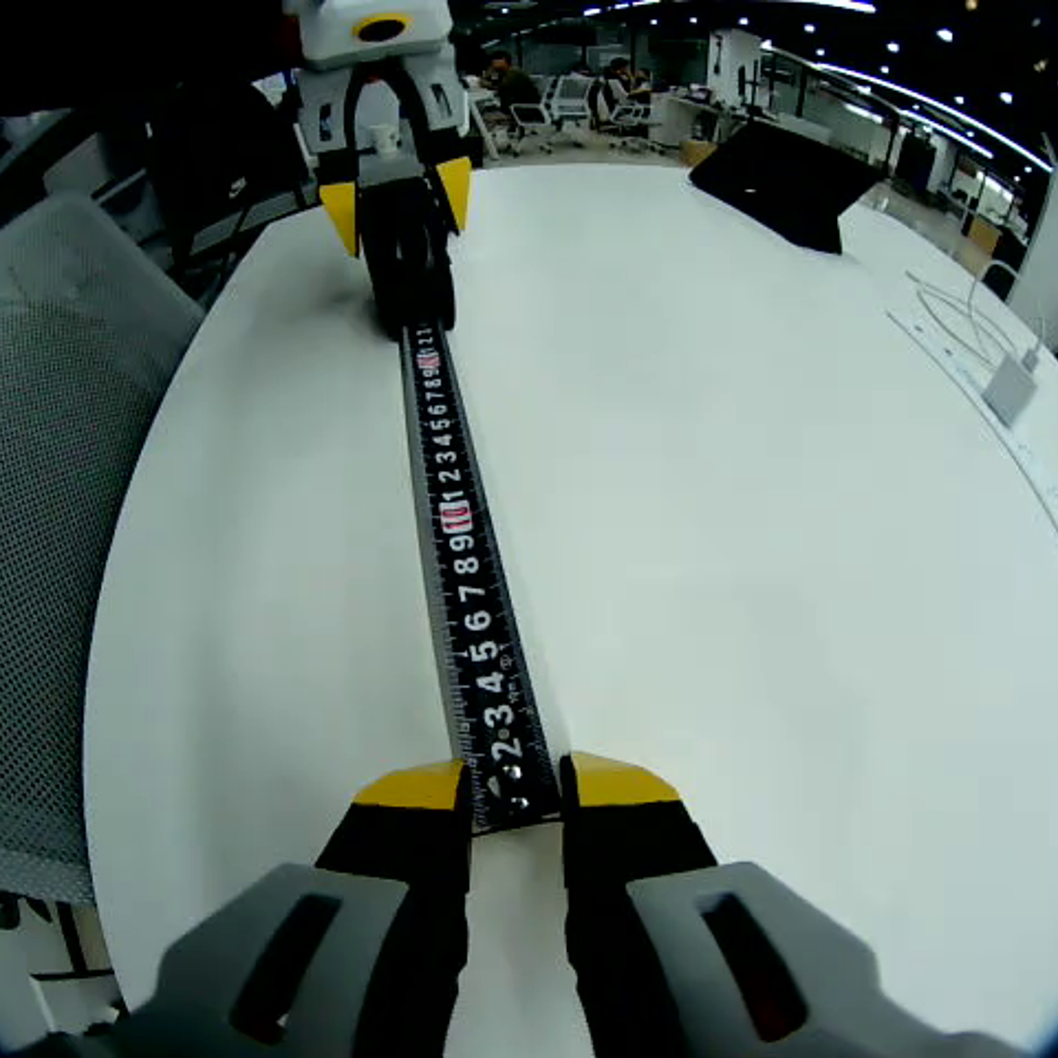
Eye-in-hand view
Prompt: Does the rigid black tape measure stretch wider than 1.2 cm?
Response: yes

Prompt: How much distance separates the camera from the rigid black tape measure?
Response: The rigid black tape measure is at a depth of 12.1 cm.

